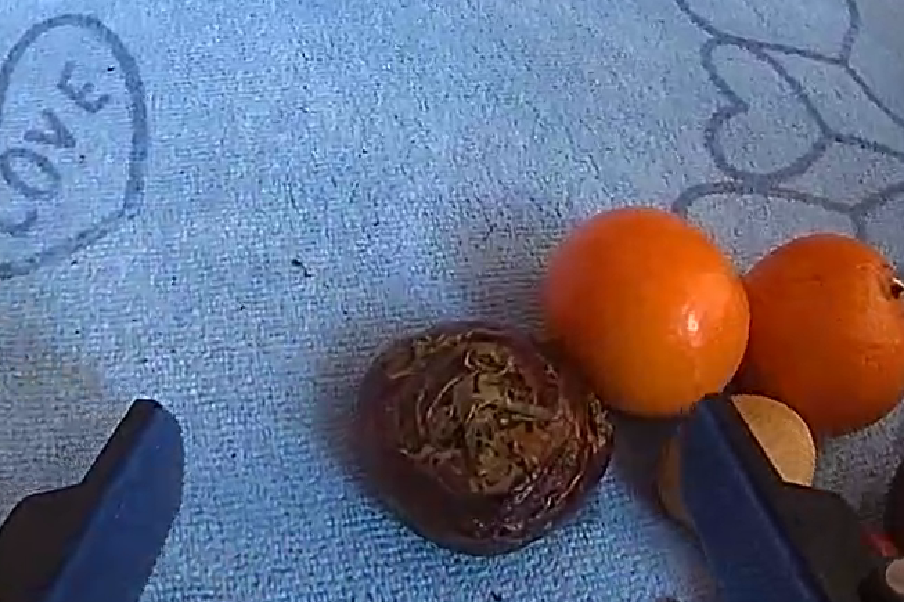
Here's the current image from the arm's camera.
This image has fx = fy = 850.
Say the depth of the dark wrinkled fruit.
0.125 m.
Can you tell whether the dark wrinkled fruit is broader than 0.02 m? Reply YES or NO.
YES.
